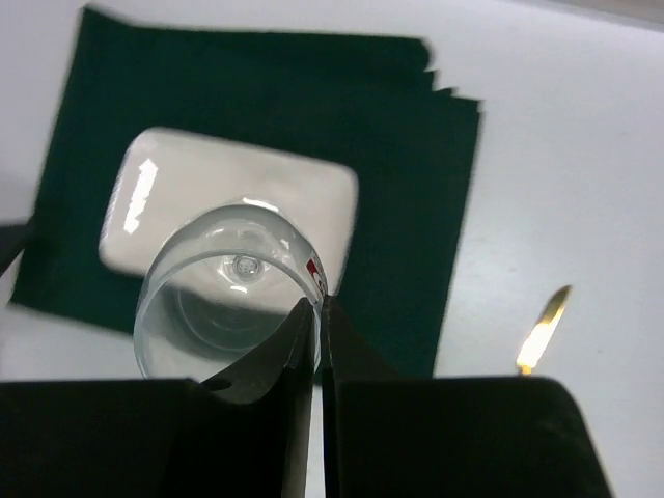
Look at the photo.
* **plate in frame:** true
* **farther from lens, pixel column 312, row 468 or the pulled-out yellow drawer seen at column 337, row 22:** not in view
